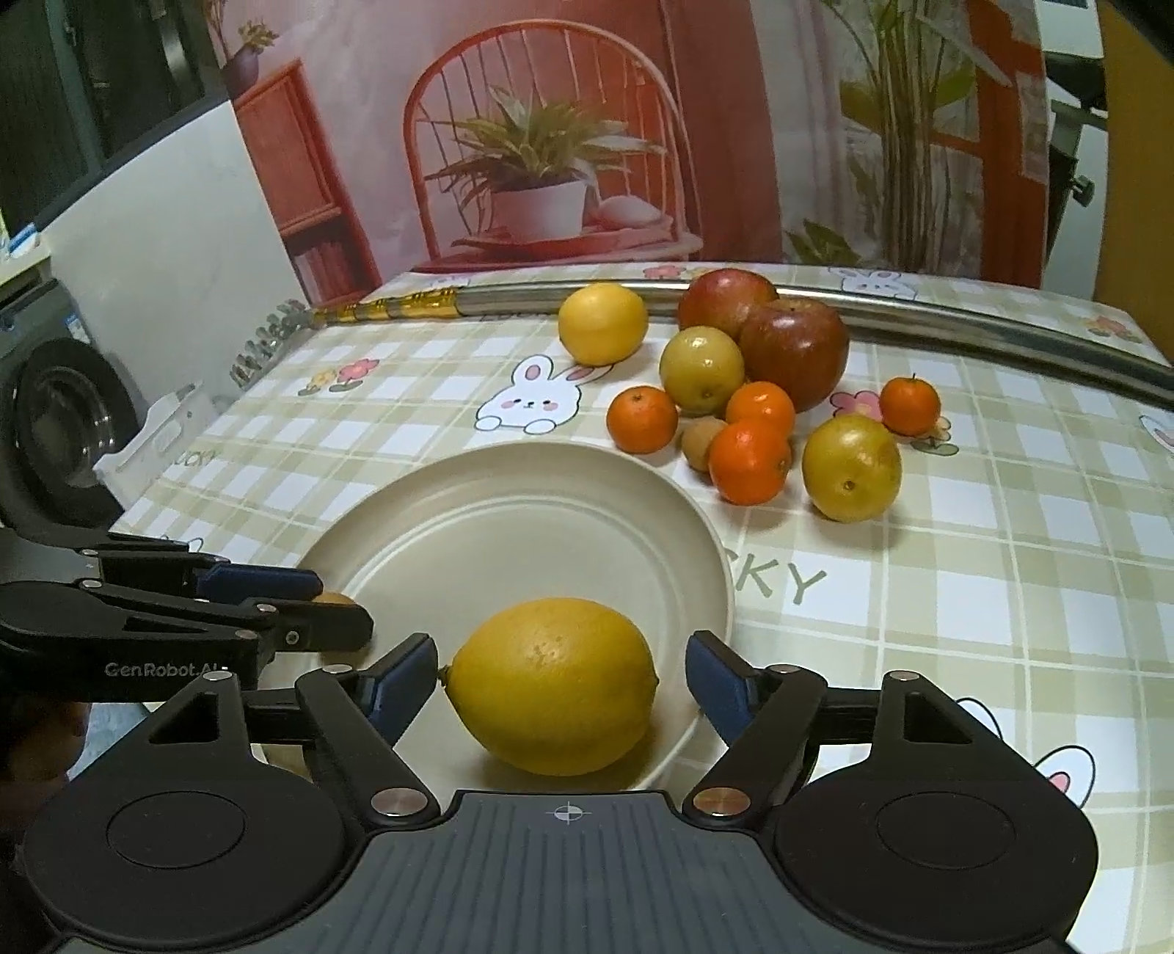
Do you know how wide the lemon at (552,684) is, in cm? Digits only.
5.1
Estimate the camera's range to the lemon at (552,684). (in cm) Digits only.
12.4
